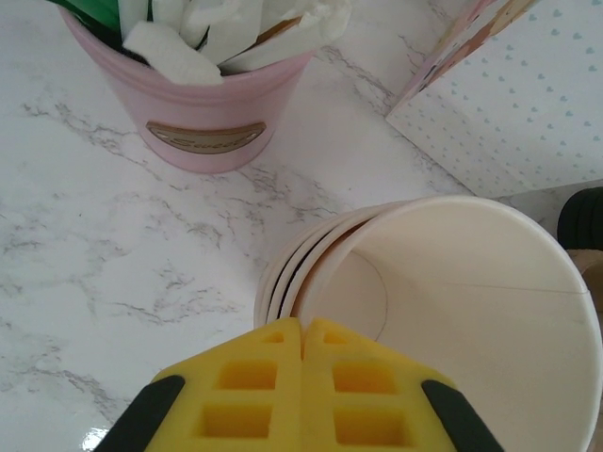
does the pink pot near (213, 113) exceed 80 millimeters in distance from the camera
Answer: Yep.
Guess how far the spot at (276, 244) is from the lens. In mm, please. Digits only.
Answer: 277
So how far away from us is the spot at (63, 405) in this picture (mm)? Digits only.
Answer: 239
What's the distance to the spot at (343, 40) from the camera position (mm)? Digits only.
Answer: 301
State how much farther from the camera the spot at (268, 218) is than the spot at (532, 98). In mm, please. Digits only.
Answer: 75
